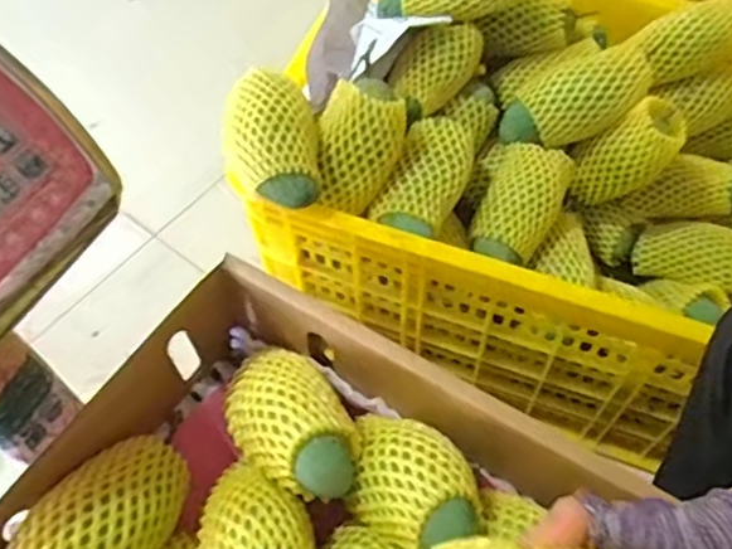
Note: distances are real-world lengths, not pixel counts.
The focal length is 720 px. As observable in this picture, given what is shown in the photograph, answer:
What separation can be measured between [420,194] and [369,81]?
0.109 metres

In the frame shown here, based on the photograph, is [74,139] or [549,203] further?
[549,203]

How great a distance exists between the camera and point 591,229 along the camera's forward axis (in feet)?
2.458

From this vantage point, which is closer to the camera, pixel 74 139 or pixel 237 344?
pixel 74 139

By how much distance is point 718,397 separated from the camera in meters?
0.460

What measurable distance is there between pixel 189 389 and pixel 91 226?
0.573 ft

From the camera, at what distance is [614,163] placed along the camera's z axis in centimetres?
68.2

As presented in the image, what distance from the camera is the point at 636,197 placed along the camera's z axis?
2.436 feet

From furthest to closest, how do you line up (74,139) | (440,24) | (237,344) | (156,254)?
(156,254)
(440,24)
(237,344)
(74,139)

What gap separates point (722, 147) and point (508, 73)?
0.248m

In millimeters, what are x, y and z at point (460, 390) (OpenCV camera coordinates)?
(59, 72, 441)

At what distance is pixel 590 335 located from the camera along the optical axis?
2.023ft

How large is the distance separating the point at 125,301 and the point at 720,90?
0.739 m

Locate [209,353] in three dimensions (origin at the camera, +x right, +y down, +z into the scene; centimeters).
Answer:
(-11.7, 5.9, 54.2)

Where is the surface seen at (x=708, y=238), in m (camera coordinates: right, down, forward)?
(0.346, -0.036, 0.709)

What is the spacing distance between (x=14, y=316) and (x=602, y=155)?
535 mm

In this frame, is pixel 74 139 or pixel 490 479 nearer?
pixel 74 139

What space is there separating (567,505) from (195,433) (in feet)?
1.053

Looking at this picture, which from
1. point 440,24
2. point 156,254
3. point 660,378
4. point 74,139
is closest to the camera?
point 74,139

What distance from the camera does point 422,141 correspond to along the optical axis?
0.661 m

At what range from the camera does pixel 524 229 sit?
66.4 centimetres

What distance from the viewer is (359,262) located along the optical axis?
665mm

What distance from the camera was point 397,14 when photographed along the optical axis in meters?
0.704
